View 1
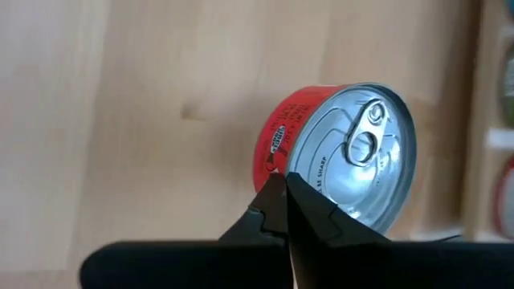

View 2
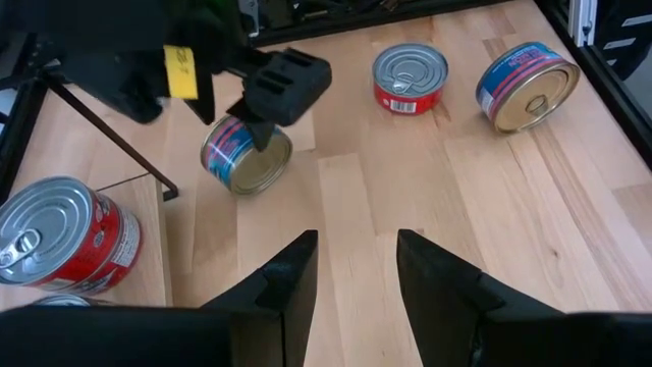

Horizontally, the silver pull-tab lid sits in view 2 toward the left.
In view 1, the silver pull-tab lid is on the right.
